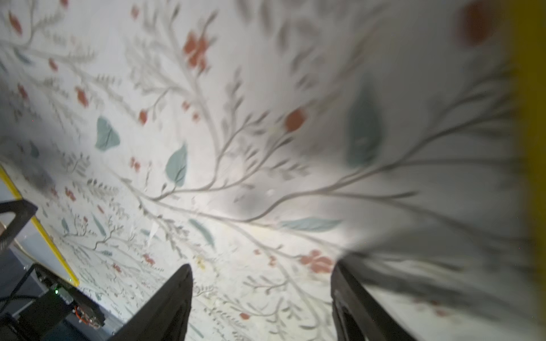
<question>Which is the more distant of the spot at pixel [235, 80] and the spot at pixel [309, 265]?</question>
<answer>The spot at pixel [309, 265], I'd say.</answer>
<question>The spot at pixel [89, 121] vs the spot at pixel [309, 176], which is nearer the lens?</question>
<answer>It looks like the spot at pixel [309, 176] is nearer.</answer>
<question>How far are the spot at pixel [309, 265] and the spot at pixel [89, 121] from each other?</question>
<answer>~0.159 m</answer>
<question>Range to the spot at pixel [213, 33]?</question>
<answer>Approximately 0.071 m.</answer>
<question>Find the distance between the spot at pixel [217, 34] and the camera.</question>
<answer>The camera is 0.071 m from the spot at pixel [217, 34].</answer>
<question>Work out how far the spot at pixel [155, 35] is from the camera's viewpoint.</question>
<answer>0.081 m from the camera.</answer>
